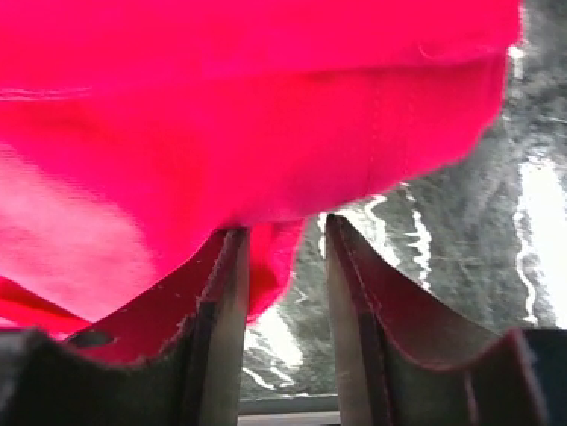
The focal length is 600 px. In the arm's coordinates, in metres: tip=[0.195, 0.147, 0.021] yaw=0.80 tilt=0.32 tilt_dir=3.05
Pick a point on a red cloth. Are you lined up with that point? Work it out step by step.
Red cloth: at (123, 18)
Spot straight below the gripper: (285, 227)
Gap right in the image: about -0.032 m
Gap up in the image: about 0.056 m
Image right, in the arm's axes = (cos(yaw), sin(yaw)) = (cos(0.80), sin(0.80)) = (0.697, 0.717)
Image up, in the arm's axes = (-sin(yaw), cos(yaw)) = (-0.717, 0.697)
Move = gap right * image right + gap up * image up = -0.032 * (0.697, 0.717) + 0.056 * (-0.717, 0.697) = (-0.062, 0.016) m
Goal = tip + move = (0.195, 0.147) + (-0.062, 0.016) = (0.133, 0.163) m
Distance to move = sqrt((-0.062)^2 + 0.016^2) = 0.064 m
Lined up (within 0.02 m)? 0.064 >= 0.02, so no
